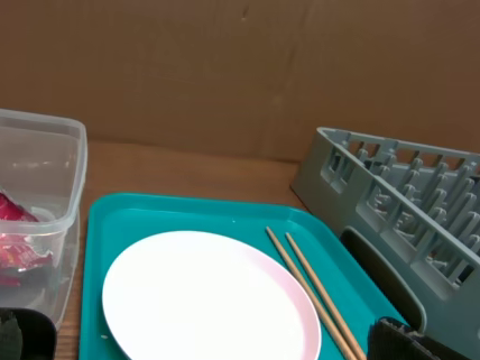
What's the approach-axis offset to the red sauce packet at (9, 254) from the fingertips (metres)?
Projected onto the approach axis, the distance from the fingertips to the red sauce packet at (9, 254) comes to 0.116 m.

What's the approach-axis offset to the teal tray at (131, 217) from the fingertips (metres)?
Projected onto the approach axis, the distance from the fingertips to the teal tray at (131, 217) comes to 0.302 m.

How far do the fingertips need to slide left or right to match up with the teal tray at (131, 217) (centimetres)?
Laterally, the teal tray at (131, 217) lies away from the gripper tips by 7.5 cm to the left.

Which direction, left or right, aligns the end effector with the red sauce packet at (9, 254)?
To center on the red sauce packet at (9, 254), the arm must translate left.

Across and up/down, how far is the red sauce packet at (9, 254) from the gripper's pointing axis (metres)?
The in-plane displacement from the gripper axis to the red sauce packet at (9, 254) amounts to 0.114 m to the left and 0.054 m down.

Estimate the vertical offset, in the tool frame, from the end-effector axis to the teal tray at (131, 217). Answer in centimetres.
The up/down move of the end effector in its own frame that lines it up with the teal tray at (131, 217) is 12.9 cm down.

